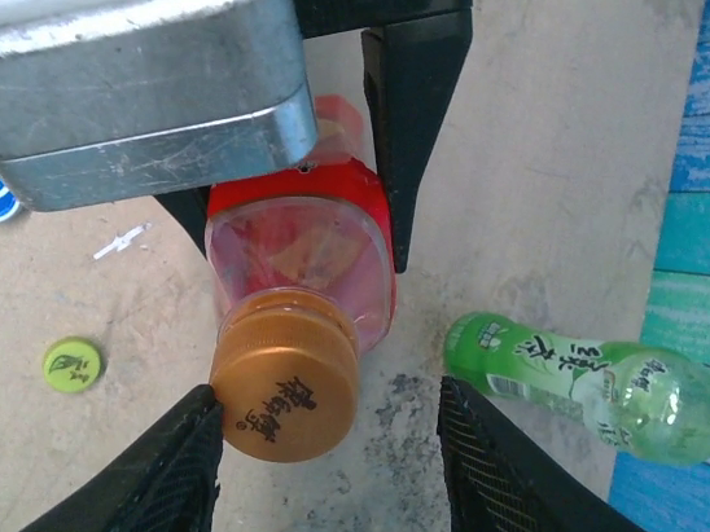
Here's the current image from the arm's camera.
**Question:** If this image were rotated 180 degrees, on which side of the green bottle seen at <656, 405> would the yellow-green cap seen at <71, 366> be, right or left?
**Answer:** right

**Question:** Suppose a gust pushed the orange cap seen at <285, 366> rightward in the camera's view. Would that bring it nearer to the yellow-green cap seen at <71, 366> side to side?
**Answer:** no

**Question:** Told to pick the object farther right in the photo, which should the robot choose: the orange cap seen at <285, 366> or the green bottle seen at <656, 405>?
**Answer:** the green bottle

